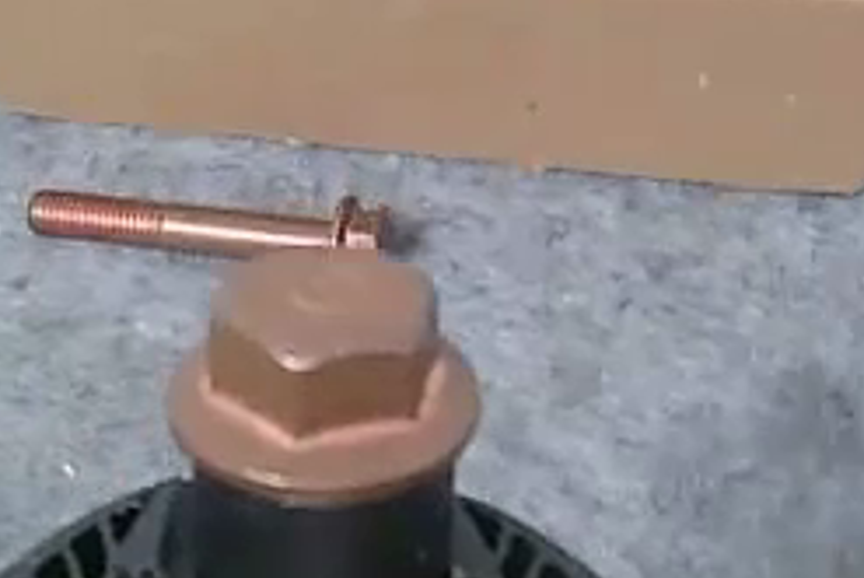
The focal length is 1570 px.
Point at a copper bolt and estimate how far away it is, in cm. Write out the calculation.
Pixel: (155, 225)
Opposite edges: (29, 221), (385, 230)
Size in the image = √((385 − 29)² + (230 − 221)²) = 356 px
Actual size ≈ 7.5 cm
Depth = focal length × actual size ÷ size in the image = 1570 × 7.5 ÷ 356 = 33.1 cm
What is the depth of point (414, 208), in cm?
32.9
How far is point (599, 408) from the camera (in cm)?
30.7
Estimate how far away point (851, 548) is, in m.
0.292
